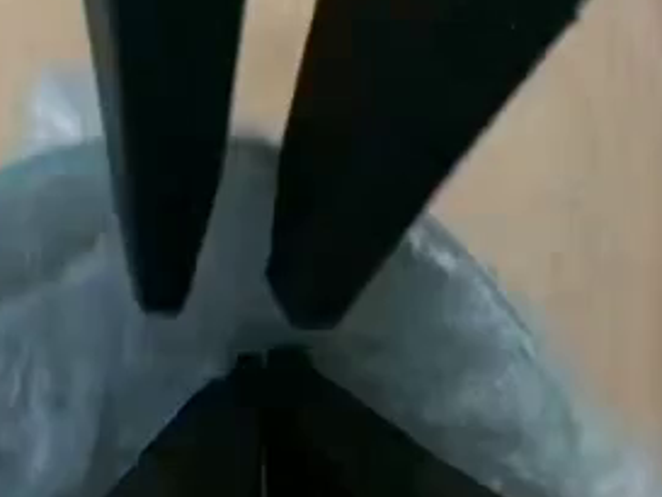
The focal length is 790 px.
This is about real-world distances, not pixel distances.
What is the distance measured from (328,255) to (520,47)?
2.4cm

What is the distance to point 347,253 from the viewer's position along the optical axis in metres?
0.073

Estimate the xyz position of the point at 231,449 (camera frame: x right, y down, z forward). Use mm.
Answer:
(-10, 19, 74)

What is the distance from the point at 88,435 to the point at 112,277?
0.068 ft

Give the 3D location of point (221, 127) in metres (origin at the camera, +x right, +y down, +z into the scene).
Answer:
(-0.009, -0.010, 0.065)

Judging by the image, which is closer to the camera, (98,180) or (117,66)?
(117,66)

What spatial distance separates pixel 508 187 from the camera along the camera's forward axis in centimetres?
19.9

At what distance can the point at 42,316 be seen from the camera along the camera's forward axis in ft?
0.329

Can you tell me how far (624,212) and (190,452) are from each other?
0.519ft

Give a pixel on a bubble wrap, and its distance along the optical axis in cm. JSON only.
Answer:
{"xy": [6, 313], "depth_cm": 10.1}

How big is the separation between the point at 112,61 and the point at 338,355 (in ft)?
0.183

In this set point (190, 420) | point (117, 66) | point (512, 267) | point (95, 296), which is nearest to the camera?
point (117, 66)

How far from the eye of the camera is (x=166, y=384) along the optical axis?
3.91 inches

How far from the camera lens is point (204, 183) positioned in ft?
0.224

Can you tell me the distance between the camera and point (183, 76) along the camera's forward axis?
6.1 cm

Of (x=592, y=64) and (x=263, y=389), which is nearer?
(x=263, y=389)

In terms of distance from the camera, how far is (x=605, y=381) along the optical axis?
0.194 meters

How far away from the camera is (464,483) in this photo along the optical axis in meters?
0.071
